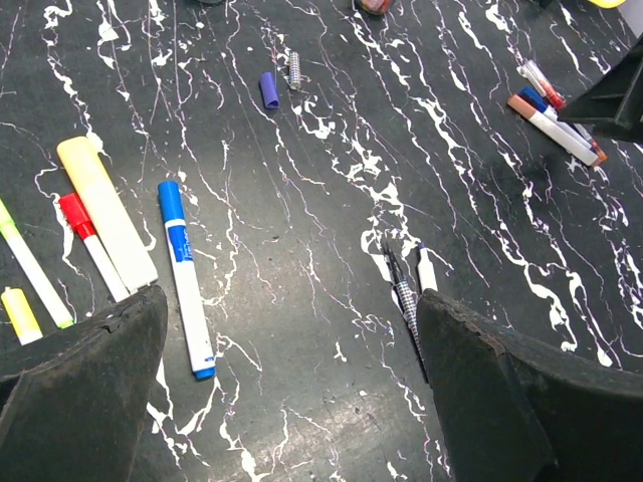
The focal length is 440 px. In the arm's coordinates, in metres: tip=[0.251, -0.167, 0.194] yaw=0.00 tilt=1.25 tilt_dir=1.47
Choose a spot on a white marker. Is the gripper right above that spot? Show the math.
White marker: pixel (200, 350)
Where the gripper would land: (220, 353)
Error right in the image ≈ -0.016 m
Error up in the image ≈ 0.000 m
Image right, in the arm's axes = (cos(yaw), sin(yaw)) = (cos(0.00), sin(0.00)) = (1.000, 0.000)
Image up, in the arm's axes = (-sin(yaw), cos(yaw)) = (0.000, 1.000)
Move = error right × image right + error up × image up = -0.016 × (1.000, 0.000) + 0.000 × (0.000, 1.000) = (-0.016, 0.000) m
New position = tip + move = (0.251, -0.167) + (-0.016, 0.000) = (0.235, -0.167) m
Distance to move = √((-0.016)² + 0.000²) = 0.016 m
Lined up (within 0.02 m)? 0.016 < 0.02, so yes
